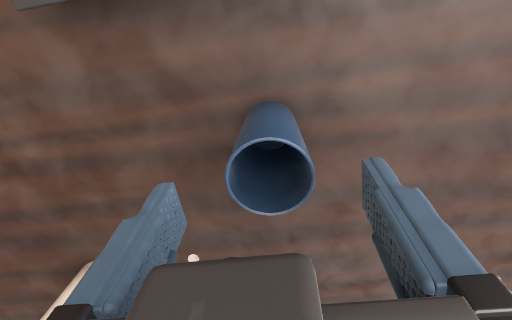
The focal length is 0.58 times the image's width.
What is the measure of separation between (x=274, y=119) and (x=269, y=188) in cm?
4.7

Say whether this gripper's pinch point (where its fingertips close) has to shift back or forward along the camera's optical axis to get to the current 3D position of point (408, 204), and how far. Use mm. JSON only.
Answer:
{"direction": "back", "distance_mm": 49}

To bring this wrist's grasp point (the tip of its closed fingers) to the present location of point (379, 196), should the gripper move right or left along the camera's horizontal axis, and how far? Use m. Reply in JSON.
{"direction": "right", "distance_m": 0.042}

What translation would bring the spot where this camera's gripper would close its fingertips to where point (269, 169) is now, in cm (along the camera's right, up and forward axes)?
(0.4, 1.0, 6.9)

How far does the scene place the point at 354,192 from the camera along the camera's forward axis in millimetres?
279

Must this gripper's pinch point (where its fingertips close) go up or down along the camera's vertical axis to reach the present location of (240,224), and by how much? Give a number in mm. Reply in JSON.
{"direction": "down", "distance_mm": 48}

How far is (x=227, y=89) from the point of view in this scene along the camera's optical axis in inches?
9.47

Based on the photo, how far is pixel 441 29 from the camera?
0.703 ft

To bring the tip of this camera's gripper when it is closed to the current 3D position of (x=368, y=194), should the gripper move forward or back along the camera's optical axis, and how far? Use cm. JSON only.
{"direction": "back", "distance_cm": 1.9}

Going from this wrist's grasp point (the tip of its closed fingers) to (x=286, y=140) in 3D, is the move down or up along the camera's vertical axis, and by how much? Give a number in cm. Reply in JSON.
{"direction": "up", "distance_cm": 2.8}

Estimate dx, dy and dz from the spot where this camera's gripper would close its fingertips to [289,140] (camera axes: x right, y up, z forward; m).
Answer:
(0.012, 0.028, 0.005)

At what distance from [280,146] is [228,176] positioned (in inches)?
3.48

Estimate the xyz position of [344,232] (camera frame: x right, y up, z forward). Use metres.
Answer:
(0.089, -0.073, 0.301)

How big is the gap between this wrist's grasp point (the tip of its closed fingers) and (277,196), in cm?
4.0

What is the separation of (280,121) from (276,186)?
45mm

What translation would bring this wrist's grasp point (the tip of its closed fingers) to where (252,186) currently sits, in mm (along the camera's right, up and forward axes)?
(-9, 0, 45)

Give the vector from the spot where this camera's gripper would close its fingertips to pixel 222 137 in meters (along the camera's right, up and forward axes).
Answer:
(-0.035, 0.037, 0.103)

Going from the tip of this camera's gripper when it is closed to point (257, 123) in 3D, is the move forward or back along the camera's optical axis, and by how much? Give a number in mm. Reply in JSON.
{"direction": "forward", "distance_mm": 32}

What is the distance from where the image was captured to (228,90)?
9.49 inches

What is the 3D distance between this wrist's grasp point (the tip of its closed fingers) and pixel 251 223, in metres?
0.151
